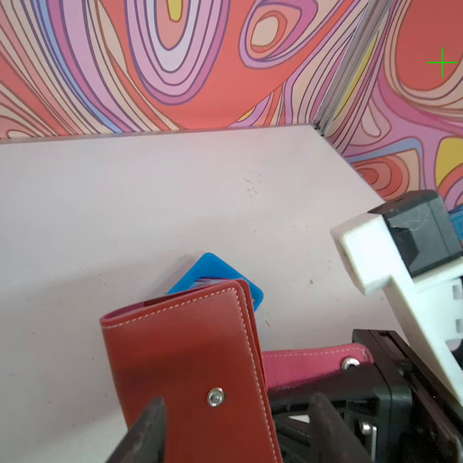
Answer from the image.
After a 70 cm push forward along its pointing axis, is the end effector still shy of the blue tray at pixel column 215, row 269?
nope
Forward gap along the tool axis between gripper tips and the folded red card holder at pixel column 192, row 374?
about 3.9 cm
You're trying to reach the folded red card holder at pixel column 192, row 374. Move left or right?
left
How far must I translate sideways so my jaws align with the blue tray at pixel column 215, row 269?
left by 2.6 cm
